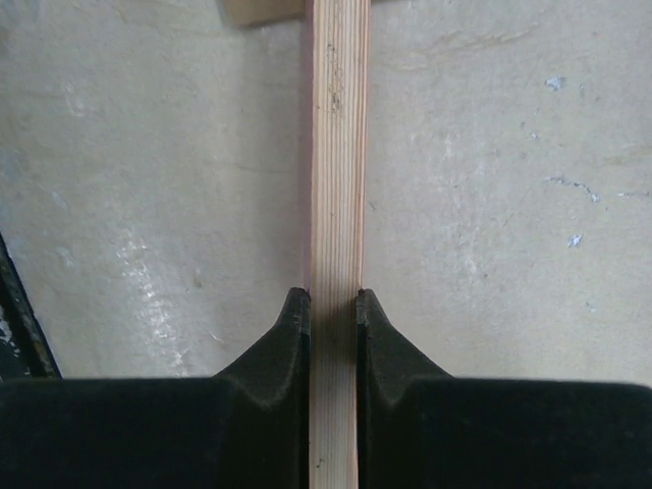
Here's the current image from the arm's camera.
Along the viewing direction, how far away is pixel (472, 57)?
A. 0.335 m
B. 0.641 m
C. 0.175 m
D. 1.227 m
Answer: C
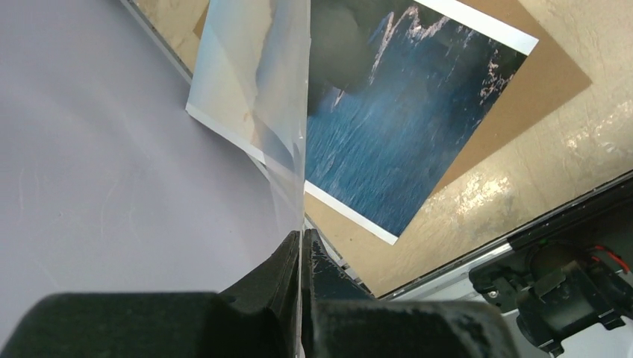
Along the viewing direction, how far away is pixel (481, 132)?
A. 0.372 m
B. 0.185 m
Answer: A
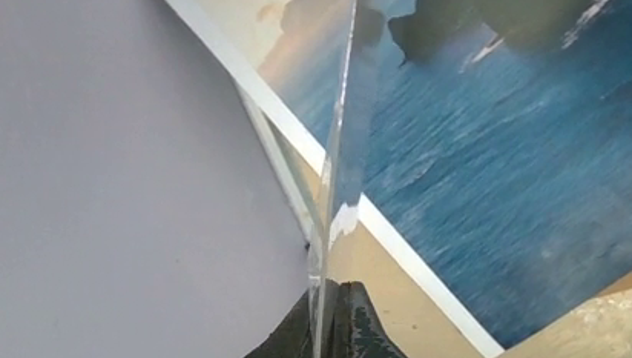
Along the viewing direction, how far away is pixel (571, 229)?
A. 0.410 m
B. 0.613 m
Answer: A
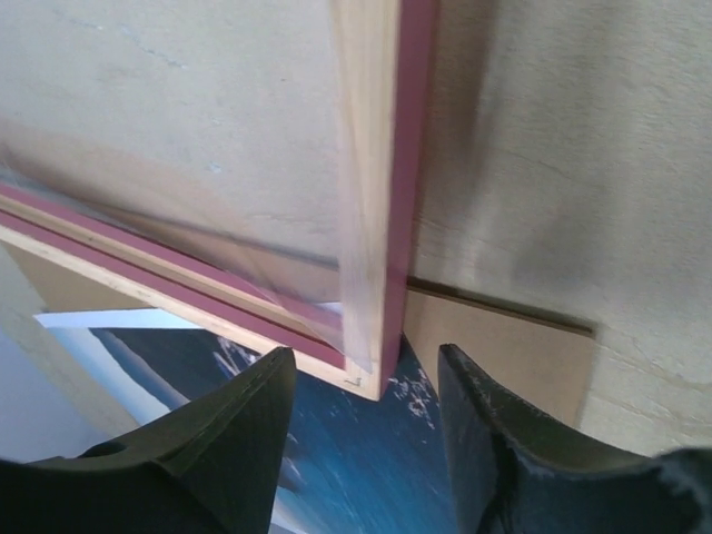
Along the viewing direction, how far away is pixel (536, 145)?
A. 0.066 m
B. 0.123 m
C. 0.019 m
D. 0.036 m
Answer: B
